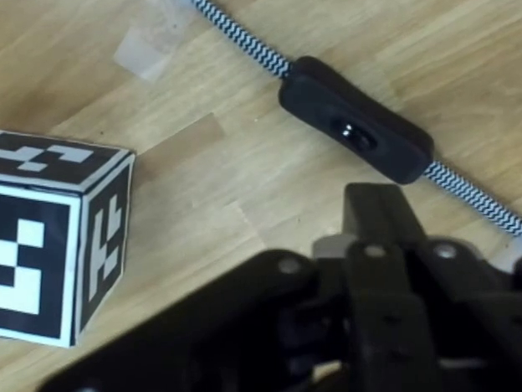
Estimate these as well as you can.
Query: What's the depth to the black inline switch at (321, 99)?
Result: 8.2 inches
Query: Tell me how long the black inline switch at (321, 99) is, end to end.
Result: 2.3 inches
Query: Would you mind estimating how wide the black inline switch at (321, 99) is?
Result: 0.7 inches
